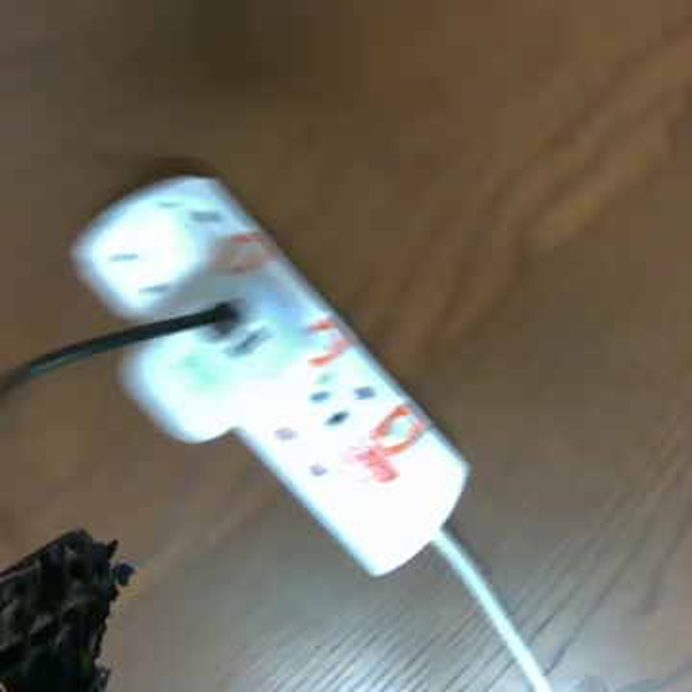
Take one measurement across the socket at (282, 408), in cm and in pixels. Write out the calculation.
Physical size ≈ 21.1 cm
Opposite edges: (108, 210), (411, 556)
Apparent size = √((411 - 108)² + (556 - 210)²) = 460 px
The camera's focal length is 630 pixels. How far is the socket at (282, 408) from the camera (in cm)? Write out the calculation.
Distance from the camera = focal length · physical size / apparent size = 630 · 21.1 / 460 = 28.9 cm
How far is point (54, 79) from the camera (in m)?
0.308
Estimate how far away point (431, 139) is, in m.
0.328
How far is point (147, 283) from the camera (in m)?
0.277
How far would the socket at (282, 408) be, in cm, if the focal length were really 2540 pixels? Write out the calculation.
Distance from the camera = focal length · physical size / apparent size = 2540 · 21.1 / 460 = 116.5 cm
